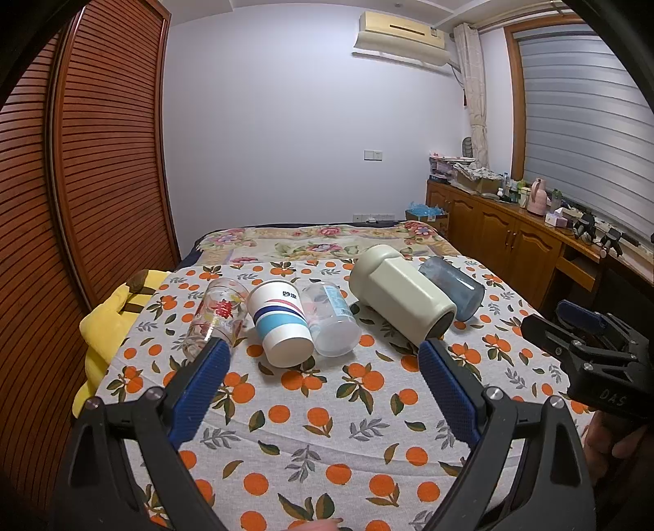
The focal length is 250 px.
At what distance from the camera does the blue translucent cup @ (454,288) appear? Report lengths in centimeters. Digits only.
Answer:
32
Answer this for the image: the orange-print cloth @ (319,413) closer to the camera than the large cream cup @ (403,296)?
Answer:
Yes.
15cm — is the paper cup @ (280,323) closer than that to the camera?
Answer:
No.
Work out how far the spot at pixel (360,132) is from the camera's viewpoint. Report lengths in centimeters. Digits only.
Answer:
193
